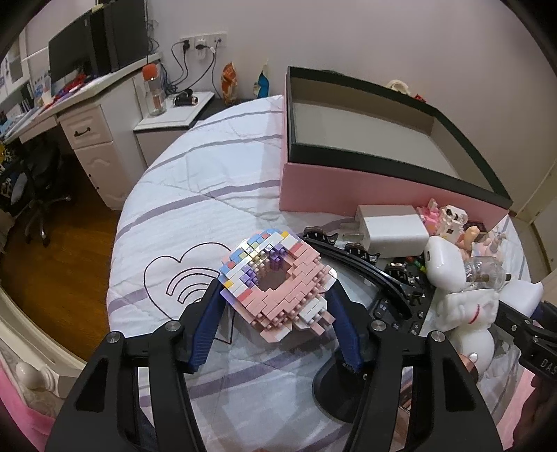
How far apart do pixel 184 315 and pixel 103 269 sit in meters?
1.116

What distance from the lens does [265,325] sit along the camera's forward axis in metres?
0.092

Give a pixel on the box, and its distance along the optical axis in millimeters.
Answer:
(365, 189), 142 millimeters

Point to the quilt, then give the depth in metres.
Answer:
(181, 194), 0.163 metres

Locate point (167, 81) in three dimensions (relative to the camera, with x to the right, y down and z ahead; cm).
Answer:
(-58.3, -81.6, 87.6)

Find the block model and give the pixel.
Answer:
(274, 284)

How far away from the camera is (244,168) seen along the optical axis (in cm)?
18.6

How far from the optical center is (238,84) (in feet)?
3.068

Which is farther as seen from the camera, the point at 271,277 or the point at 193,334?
the point at 271,277

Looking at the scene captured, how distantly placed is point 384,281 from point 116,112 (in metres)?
0.993

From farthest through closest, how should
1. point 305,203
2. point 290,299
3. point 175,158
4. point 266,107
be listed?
point 266,107 > point 175,158 > point 305,203 > point 290,299

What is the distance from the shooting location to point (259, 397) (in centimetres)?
8.8

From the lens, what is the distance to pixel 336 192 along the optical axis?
0.480ft

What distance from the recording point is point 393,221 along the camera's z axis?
5.37 inches

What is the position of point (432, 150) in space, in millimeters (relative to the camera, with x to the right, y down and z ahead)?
(258, -127, 259)

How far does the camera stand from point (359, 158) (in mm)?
124

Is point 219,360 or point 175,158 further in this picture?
point 175,158

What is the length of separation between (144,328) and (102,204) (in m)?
1.394

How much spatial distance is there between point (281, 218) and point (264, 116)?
0.547 feet

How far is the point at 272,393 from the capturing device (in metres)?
0.090
